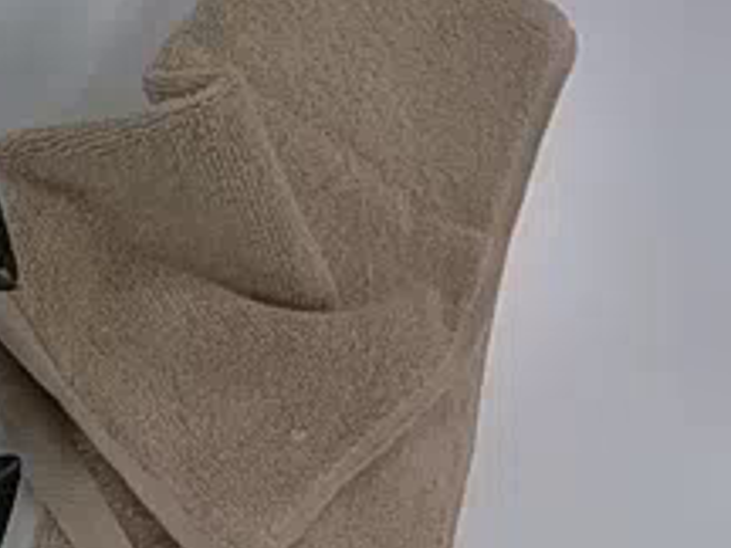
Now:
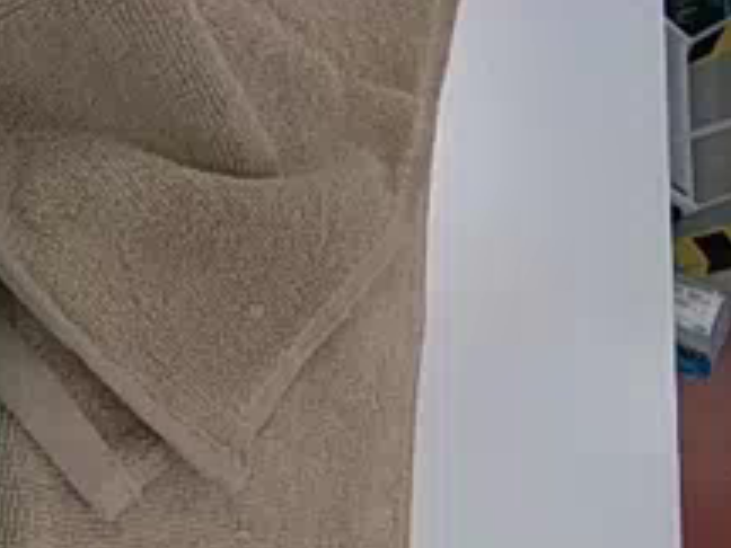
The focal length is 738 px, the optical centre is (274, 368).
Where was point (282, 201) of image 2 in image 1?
[333, 337]
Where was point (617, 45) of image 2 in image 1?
[705, 175]
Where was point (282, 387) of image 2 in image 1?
[317, 510]
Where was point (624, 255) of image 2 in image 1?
[694, 390]
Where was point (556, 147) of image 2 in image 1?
[630, 277]
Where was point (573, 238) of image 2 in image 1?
[639, 370]
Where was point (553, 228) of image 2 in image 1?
[618, 359]
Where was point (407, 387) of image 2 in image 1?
[445, 517]
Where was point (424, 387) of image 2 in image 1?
[464, 515]
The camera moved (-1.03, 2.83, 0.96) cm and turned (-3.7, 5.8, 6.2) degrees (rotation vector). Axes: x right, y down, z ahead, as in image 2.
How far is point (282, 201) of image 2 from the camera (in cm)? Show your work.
In image 1: (333, 337)
Lens distortion: small
Without the rotation = (333, 337) rotated by (3.7, -5.8, -6.2) degrees = (252, 287)
Disparity in y = 287 - 201 = 86 px
Pixels from centre = 287 - 368 = -81 px
Depth = (focal length * move down - pixels from centre * move ahead) / disparity = (738 * 2.83 - (-81) * 0.96) / 86 = (2088.54 - (-77.76)) / 86 = 2166.3 / 86 = 25.2 cm
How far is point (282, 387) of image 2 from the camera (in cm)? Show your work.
In image 1: (317, 510)
Lens distortion: small
Without the rotation = (317, 510) rotated by (3.7, -5.8, -6.2) degrees = (255, 460)
Disparity in y = 460 - 387 = 73 px
Pixels from centre = 460 - 368 = 92 px
Depth = (focal length * move down - pixels from centre * move ahead) / disparity = (738 * 2.83 - 92 * 0.96) / 73 = (2088.54 - 88.32) / 73 = 2000.22 / 73 = 27.4 cm
